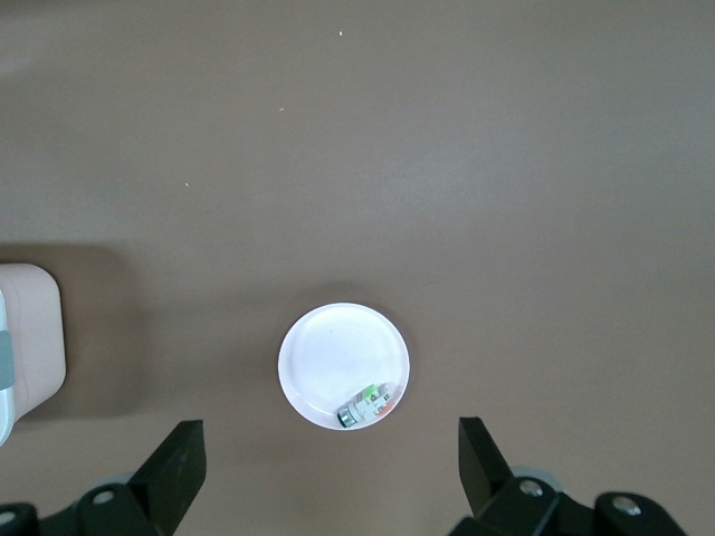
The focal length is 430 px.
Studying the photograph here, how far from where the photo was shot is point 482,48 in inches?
22.89

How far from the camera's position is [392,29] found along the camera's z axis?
57.9 cm

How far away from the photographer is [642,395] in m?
0.628

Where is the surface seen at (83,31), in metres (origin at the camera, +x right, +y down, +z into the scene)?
(-0.375, -0.323, 0.580)

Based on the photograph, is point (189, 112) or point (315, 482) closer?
point (189, 112)

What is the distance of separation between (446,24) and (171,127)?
15.75 inches

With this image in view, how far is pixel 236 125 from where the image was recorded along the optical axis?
59.2 cm

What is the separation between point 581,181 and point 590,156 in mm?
35

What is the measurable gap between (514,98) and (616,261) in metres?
0.271

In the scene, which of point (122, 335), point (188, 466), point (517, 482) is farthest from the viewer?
point (122, 335)

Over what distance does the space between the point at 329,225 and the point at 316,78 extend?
199mm

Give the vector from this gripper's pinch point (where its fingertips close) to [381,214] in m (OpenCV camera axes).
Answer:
(0.041, -0.136, 0.440)

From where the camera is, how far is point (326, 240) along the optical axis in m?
0.607

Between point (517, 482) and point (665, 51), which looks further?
point (665, 51)

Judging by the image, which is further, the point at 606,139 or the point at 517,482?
the point at 606,139

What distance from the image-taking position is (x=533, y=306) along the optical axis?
2.019 ft

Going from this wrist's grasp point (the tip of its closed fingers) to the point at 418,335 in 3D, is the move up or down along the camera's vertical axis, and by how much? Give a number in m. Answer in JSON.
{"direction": "down", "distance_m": 0.034}

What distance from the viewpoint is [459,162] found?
596 millimetres

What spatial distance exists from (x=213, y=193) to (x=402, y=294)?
0.299 metres

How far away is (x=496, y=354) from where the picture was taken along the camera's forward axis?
0.622 m

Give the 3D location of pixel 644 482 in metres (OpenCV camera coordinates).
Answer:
(0.425, 0.319, 0.640)

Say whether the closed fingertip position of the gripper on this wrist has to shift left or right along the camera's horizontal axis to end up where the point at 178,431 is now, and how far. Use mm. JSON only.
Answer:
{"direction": "left", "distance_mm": 48}

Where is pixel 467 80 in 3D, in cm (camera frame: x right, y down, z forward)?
(14.6, -25.7, 58.5)

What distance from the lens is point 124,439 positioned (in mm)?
635

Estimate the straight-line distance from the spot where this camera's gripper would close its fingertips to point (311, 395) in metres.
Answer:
0.481

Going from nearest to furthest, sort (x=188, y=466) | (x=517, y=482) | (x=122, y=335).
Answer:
(x=517, y=482), (x=188, y=466), (x=122, y=335)

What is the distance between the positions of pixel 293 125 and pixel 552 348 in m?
0.484
